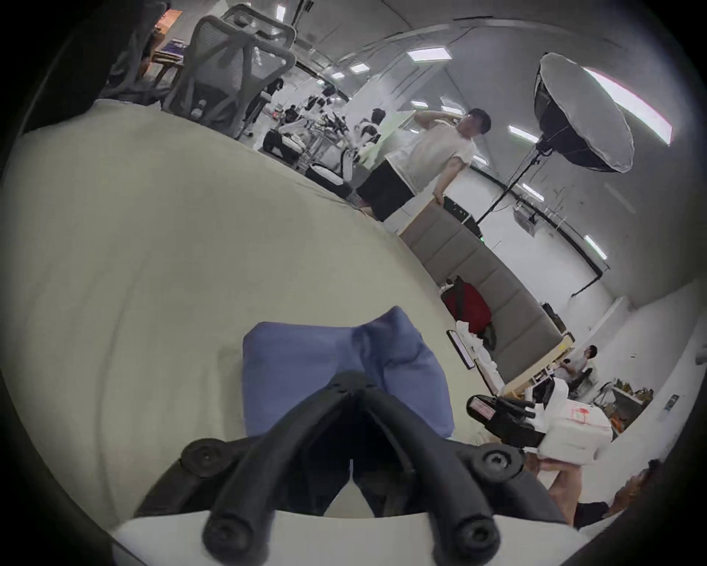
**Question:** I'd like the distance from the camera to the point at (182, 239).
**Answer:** roughly 0.219m

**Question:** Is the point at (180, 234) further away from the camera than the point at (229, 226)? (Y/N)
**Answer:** N

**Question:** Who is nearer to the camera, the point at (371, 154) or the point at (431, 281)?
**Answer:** the point at (431, 281)

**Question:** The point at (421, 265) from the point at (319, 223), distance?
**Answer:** roughly 0.758m

